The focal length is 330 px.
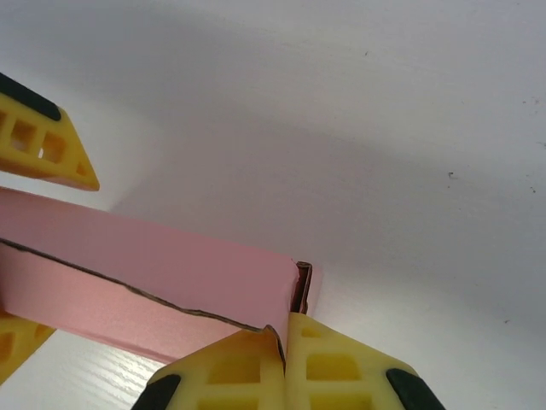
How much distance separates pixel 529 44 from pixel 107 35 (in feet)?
0.941

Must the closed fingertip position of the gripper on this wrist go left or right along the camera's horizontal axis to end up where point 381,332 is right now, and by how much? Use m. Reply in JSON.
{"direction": "right", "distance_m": 0.057}

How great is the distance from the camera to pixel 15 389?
0.209 meters

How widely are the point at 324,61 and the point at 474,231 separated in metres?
0.138

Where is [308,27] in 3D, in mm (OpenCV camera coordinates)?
(23, -119, 224)

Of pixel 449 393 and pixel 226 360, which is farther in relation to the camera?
pixel 449 393

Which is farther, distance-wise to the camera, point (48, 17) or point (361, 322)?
point (48, 17)

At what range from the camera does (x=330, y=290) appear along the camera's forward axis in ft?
0.619

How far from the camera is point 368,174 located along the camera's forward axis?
0.198m

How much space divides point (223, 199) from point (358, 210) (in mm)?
83

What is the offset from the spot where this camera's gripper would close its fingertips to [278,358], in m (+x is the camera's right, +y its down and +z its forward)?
(0.000, -0.003, -0.024)

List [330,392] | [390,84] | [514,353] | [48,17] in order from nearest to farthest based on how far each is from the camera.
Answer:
1. [330,392]
2. [514,353]
3. [390,84]
4. [48,17]

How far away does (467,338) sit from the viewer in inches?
6.79

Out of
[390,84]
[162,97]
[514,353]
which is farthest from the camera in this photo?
[162,97]

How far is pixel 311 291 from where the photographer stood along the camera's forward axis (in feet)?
0.625

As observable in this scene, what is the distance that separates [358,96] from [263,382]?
0.186 metres

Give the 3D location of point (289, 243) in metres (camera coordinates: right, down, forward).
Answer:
(0.009, 0.023, 0.198)

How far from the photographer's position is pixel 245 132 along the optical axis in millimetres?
216

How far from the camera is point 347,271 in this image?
0.189m

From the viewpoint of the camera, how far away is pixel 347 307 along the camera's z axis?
18.6 centimetres

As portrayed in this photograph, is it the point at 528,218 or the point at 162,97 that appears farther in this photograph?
the point at 162,97

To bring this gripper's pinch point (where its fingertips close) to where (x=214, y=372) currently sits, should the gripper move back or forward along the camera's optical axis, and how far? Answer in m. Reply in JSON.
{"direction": "back", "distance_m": 0.024}

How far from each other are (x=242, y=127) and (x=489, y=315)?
17.7cm

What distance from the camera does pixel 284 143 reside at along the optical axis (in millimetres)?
211

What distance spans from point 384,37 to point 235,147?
120mm

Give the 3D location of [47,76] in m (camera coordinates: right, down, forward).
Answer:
(-0.174, -0.098, 0.253)

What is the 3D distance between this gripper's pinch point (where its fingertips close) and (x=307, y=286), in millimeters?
95
